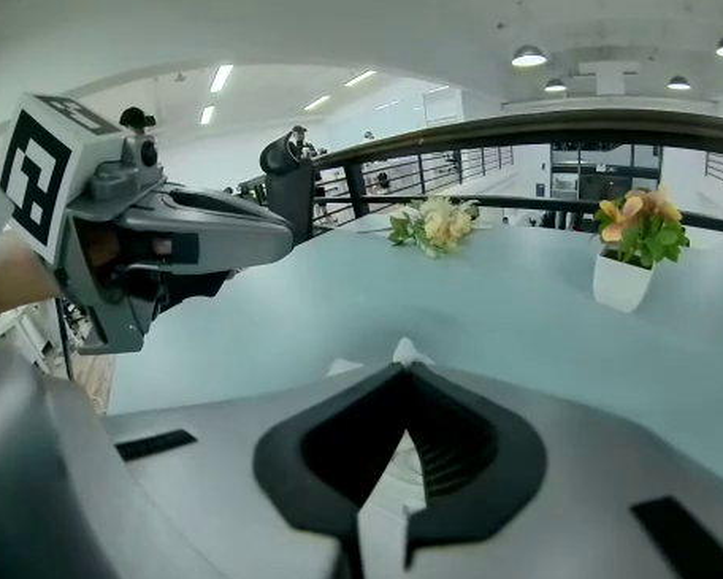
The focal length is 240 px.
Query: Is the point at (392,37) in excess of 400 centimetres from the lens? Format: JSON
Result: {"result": false}
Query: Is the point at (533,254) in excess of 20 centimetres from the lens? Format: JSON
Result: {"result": true}
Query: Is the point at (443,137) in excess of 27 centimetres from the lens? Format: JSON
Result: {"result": true}
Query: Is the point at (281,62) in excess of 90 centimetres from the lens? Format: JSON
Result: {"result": true}
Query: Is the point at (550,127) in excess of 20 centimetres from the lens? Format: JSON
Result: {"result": true}
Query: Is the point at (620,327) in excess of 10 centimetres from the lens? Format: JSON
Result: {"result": true}
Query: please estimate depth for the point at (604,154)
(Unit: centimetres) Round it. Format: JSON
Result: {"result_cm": 343}
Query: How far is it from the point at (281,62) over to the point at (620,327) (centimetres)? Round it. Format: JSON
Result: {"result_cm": 327}
